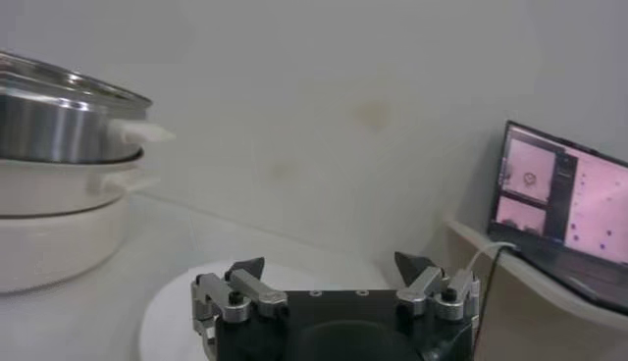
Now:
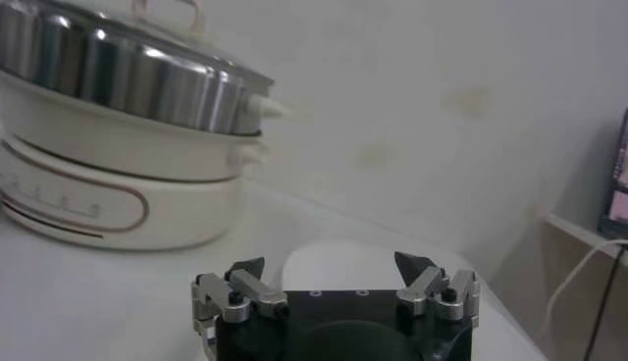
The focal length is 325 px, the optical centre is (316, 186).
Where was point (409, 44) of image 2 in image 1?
[315, 63]
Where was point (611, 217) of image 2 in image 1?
[498, 220]
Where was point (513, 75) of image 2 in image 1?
[412, 92]
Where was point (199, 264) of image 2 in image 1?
[70, 299]
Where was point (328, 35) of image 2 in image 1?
[236, 53]
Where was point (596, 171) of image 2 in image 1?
[488, 178]
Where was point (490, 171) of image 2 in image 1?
[397, 181]
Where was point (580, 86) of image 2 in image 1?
[469, 103]
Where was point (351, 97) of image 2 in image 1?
[262, 114]
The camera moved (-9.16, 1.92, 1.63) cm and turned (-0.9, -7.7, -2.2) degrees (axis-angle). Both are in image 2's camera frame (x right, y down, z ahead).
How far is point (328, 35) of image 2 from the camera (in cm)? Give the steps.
Same point in image 1: (236, 53)
Lens distortion: small
With the camera's turn undone = (236, 53) rotated by (0.9, 7.7, 2.2) degrees = (286, 48)
Disparity in x = 286 − 328 = -42 px
Pixels from centre = 286 − 316 = -30 px
Depth = (focal length × move right − pixels from centre × move ahead) / disparity = (325 × (-9.16) − (-30) × 1.63) / (-42) = (-2977 − (-48.9)) / (-42) = -2928.1 / (-42) = 69.7 cm
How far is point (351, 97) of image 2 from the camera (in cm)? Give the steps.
Same point in image 1: (262, 114)
Lens distortion: small
With the camera's turn undone = (262, 114) rotated by (0.9, 7.7, 2.2) degrees = (309, 108)
Disparity in x = 309 − 351 = -42 px
Pixels from centre = 309 − 316 = -7 px
Depth = (focal length × move right − pixels from centre × move ahead) / disparity = (325 × (-9.16) − (-7) × 1.63) / (-42) = (-2977 − (-11.41)) / (-42) = -2965.59 / (-42) = 70.6 cm
